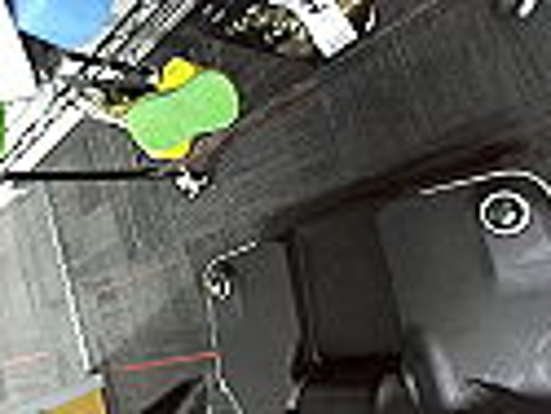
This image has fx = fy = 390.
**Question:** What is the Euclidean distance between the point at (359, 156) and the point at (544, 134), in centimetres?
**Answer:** 36 centimetres

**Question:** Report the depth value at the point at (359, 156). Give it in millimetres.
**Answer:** 898 millimetres

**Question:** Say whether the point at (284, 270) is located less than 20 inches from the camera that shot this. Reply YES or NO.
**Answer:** NO

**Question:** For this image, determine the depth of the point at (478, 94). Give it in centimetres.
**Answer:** 74 centimetres

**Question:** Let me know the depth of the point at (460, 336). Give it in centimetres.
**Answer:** 52 centimetres

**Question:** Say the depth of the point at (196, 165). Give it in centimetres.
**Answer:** 121 centimetres

